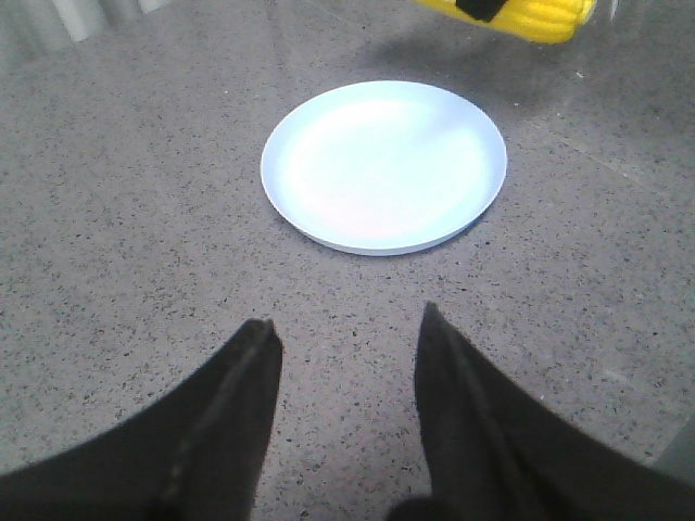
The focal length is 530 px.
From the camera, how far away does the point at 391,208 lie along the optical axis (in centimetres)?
38.7

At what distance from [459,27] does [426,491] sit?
0.437 m

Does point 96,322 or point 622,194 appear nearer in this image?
point 96,322

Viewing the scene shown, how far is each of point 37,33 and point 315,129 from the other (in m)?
0.368

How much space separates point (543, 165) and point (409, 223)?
0.384 ft

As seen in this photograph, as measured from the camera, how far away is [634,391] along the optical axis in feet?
0.961

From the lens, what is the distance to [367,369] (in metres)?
0.314

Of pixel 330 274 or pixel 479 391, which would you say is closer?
pixel 479 391

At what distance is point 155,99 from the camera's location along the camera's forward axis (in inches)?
20.03

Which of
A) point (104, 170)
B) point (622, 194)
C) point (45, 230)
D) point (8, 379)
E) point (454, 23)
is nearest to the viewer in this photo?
point (8, 379)

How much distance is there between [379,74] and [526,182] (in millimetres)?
185

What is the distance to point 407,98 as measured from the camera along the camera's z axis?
45.6cm

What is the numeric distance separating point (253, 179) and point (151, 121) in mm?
135

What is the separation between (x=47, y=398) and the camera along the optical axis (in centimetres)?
32.1

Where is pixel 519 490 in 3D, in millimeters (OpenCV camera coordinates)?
(22, 33, 70)

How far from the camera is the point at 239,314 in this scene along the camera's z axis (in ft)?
1.136

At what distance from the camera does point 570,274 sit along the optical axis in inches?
13.51

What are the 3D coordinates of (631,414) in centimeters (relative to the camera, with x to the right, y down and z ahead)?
(15.0, 9.4, 28.5)

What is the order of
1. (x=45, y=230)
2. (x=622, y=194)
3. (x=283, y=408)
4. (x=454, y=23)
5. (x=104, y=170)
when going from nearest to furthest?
(x=283, y=408) → (x=622, y=194) → (x=45, y=230) → (x=104, y=170) → (x=454, y=23)

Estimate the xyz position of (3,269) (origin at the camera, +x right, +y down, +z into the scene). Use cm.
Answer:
(-25.0, 2.4, 38.9)

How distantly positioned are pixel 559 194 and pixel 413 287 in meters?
0.133

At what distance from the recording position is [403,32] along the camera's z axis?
1.784 feet
